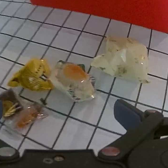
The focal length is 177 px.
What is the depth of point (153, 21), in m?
0.26
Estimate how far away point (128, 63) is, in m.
0.21
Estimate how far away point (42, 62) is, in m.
0.23
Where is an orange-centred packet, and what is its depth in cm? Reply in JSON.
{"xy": [74, 82], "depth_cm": 20.5}
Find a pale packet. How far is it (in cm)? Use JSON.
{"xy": [122, 59], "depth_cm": 20.9}
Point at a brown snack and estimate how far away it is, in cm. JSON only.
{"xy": [11, 103], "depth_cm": 20.9}
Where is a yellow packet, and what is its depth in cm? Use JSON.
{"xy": [33, 76], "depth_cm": 22.4}
